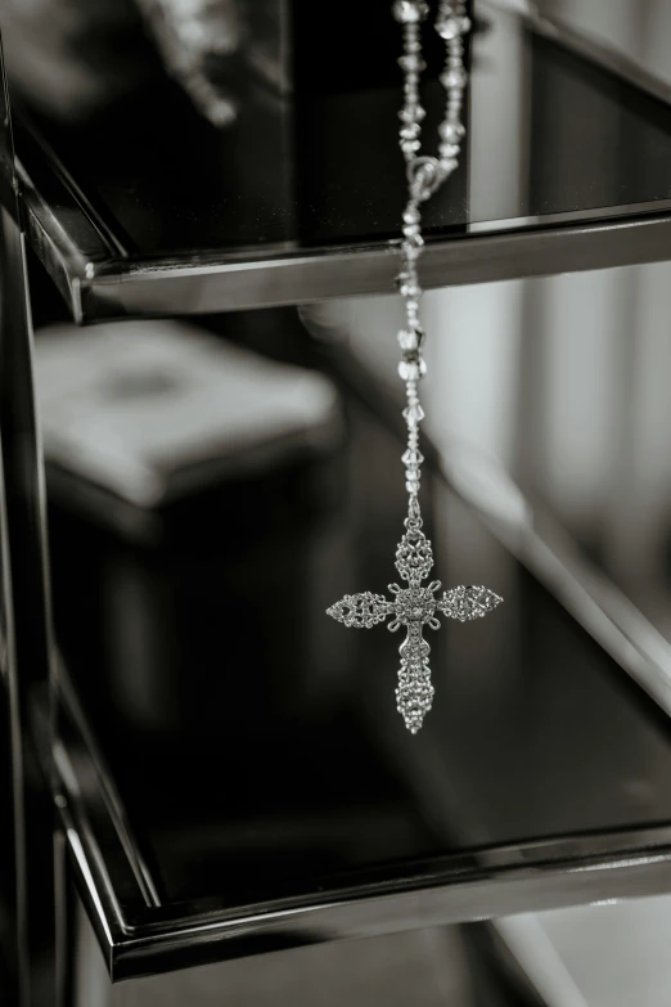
Q1. Distance of the silver cross pendant seen at <414, 619> from the lens?
A1. 0.485 metres.

Q2. Let me know whether the spot at <528, 778> is farther from the camera than 0.7 metres. (Y/N)
A2. N.

Q3. how far is the spot at <382, 206> from the silver cross pendant seen at <414, 619> in real life
A3. 0.106 metres.

Q4. Estimate the camera's range to the spot at <382, 206>.
A4. 0.446 metres.

Q5. How far from the camera would you say the spot at <144, 543> is?
A5. 0.628 metres.

Q6. Is the separation between the spot at <25, 58> and the camera under 0.3 metres? (Y/N)
A6. N.

Q7. How far is the spot at <144, 543> located from the spot at <528, 778>?
A7. 0.170 metres.

